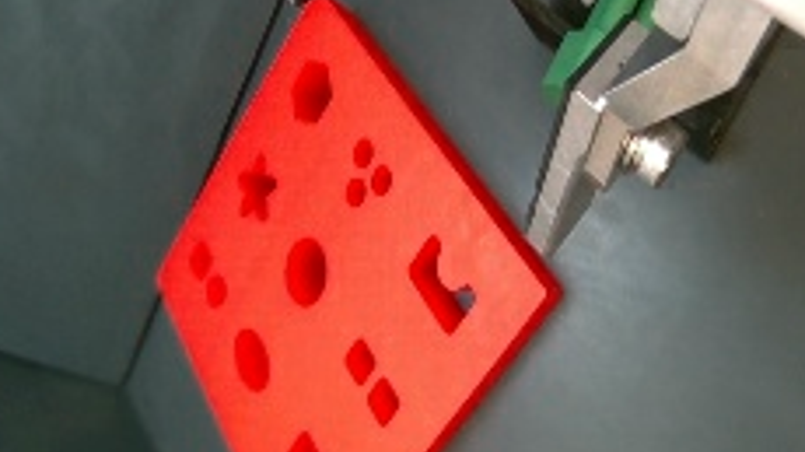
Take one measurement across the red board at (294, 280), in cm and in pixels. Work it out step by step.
Actual span ≈ 24.3 cm
Edges: (198, 203), (463, 416)
Apparent span = √((463 - 198)² + (416 - 203)²) = 340 px
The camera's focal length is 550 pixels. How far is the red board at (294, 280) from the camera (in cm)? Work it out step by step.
Distance = focal length · actual span / apparent span = 550 · 24.3 / 340 = 39.3 cm
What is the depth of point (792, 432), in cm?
28.4
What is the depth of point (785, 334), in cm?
28.9
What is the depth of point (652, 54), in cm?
10.4
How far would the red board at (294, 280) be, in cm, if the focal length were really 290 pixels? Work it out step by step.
Distance = focal length · actual span / apparent span = 290 · 24.3 / 340 = 20.7 cm
